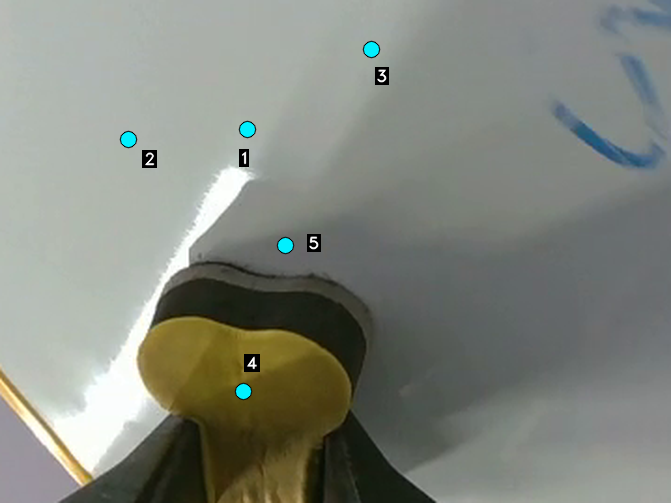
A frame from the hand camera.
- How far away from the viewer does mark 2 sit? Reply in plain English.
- From the viewpoint of this photo, mark 2 is 12 cm away.
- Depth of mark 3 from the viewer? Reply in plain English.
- Looking through the camera, mark 3 is about 10 cm away.
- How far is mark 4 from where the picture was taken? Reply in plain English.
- The camera sees mark 4 at a depth of 12 cm.
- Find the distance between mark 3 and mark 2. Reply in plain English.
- A string stretched from mark 3 to mark 2 would measure 4 cm.
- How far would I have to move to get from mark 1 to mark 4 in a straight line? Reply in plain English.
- The segment joining mark 1 and mark 4 has a length of 4 cm.
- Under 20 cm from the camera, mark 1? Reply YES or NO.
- YES
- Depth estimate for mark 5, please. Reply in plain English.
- The distance from the camera to mark 5 comes out to 12 cm.
